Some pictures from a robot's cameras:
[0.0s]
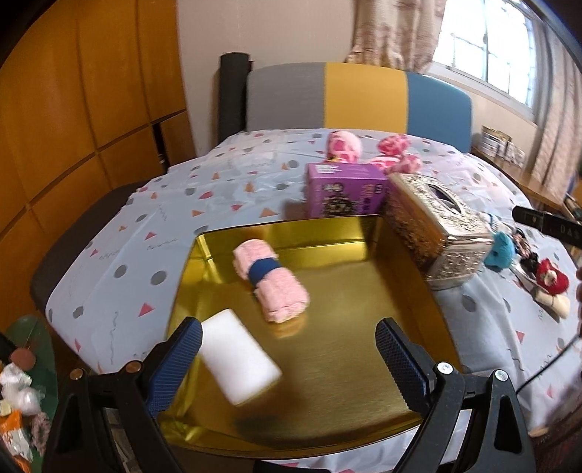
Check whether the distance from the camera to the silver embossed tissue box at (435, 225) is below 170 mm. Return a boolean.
false

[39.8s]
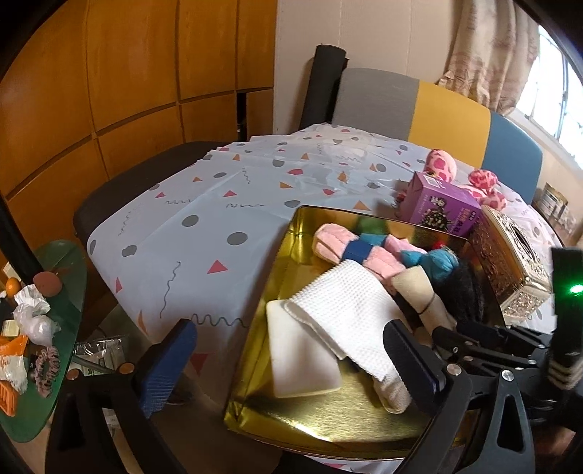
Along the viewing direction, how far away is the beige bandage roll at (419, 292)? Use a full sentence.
From the lens, the beige bandage roll at (419, 292) is about 198 mm away.

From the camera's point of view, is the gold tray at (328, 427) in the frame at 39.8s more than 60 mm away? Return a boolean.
true

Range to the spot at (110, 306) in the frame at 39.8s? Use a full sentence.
Relative to the camera, the spot at (110, 306) in the frame at 39.8s sits at a depth of 753 mm.

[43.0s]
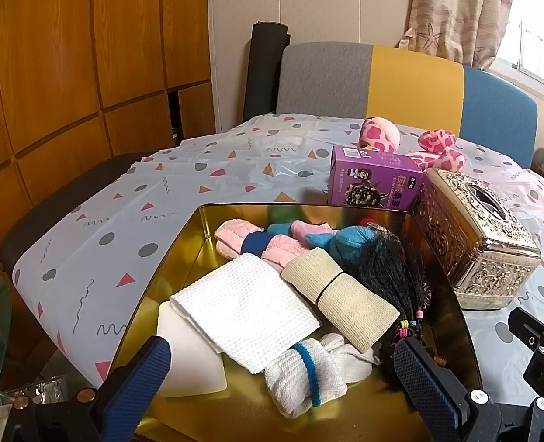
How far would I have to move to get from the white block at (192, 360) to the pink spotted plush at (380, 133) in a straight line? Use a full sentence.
Measured point to point, the white block at (192, 360) and the pink spotted plush at (380, 133) are 412 mm apart.

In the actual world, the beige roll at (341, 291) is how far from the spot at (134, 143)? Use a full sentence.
Between the beige roll at (341, 291) and the spot at (134, 143), the distance is 1091 mm.

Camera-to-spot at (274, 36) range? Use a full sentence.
Seen from the camera, the spot at (274, 36) lies at a depth of 1047 mm.

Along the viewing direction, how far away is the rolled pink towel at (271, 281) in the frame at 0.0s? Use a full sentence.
From the lens, the rolled pink towel at (271, 281) in the frame at 0.0s is about 251 mm away.

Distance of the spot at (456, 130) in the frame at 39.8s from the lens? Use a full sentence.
In camera coordinates, the spot at (456, 130) in the frame at 39.8s has a depth of 666 mm.

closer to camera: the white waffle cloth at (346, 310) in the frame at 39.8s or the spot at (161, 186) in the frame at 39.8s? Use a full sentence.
Of the spot at (161, 186) in the frame at 39.8s and the white waffle cloth at (346, 310) in the frame at 39.8s, the one nearer the lens is the white waffle cloth at (346, 310) in the frame at 39.8s.

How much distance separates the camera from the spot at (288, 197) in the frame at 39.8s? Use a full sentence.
Seen from the camera, the spot at (288, 197) in the frame at 39.8s lies at a depth of 406 mm.

